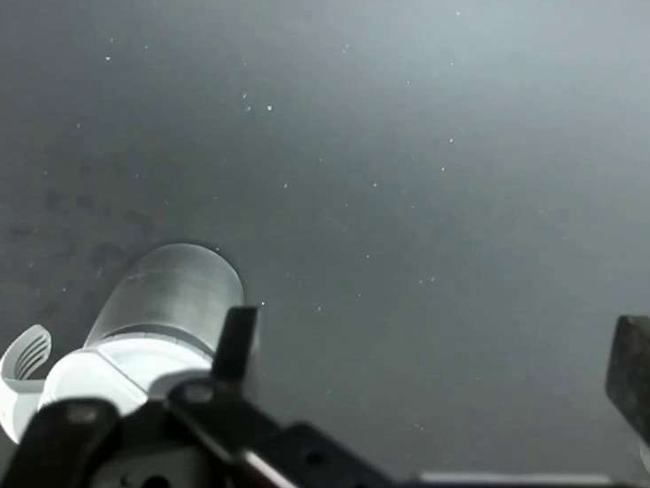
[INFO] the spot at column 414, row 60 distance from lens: 51 centimetres
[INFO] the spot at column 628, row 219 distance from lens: 55 centimetres
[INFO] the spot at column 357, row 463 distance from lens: 9 centimetres
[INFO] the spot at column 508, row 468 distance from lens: 58 centimetres
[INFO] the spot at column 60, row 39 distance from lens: 47 centimetres
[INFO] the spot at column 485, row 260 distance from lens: 54 centimetres
